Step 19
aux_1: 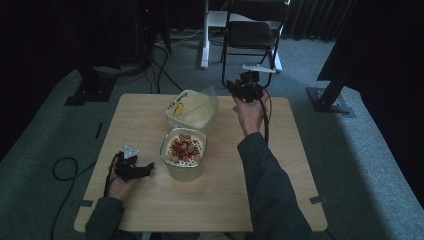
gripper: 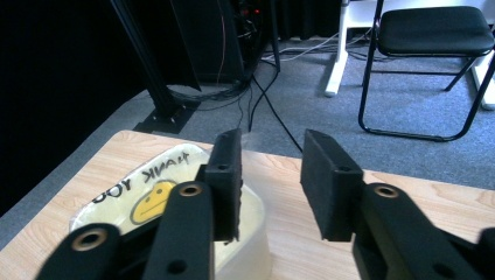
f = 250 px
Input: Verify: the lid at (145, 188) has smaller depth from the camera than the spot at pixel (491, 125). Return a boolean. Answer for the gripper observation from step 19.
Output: true
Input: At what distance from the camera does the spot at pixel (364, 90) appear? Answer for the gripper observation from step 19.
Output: about 1.160 metres
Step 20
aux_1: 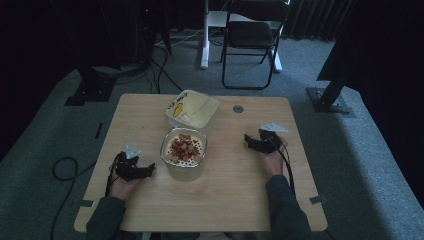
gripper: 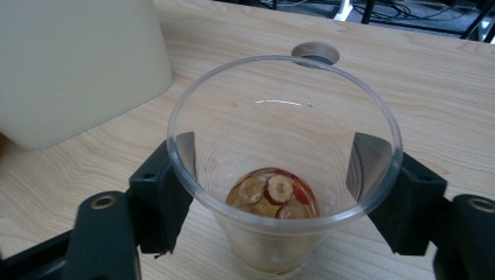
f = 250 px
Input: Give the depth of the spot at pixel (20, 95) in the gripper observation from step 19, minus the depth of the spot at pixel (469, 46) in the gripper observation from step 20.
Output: 0.848 metres
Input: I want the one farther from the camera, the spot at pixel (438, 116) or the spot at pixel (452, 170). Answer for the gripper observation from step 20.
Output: the spot at pixel (438, 116)
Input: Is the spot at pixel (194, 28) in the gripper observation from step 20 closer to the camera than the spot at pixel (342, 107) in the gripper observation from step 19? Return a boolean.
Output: true
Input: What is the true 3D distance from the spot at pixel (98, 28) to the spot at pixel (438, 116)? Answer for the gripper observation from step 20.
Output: about 0.264 metres
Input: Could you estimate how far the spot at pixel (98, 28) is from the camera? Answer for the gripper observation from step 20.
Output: about 0.175 metres
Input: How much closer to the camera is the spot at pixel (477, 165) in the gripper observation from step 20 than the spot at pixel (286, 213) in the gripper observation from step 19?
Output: 0.209 metres
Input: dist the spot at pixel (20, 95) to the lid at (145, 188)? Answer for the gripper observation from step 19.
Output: about 1.213 metres
